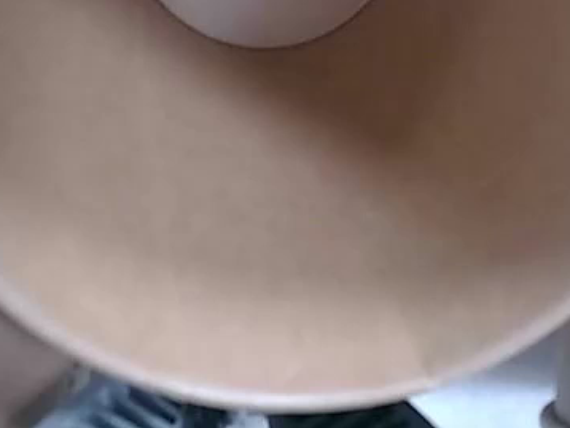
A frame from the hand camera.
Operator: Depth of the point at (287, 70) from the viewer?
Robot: Roughly 0.128 m from the viewpoint.
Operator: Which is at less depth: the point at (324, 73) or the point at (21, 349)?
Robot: The nearer one is the point at (21, 349).
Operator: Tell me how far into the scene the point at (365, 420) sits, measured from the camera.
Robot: Close to 0.099 m.
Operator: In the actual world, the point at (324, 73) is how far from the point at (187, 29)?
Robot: approx 0.027 m
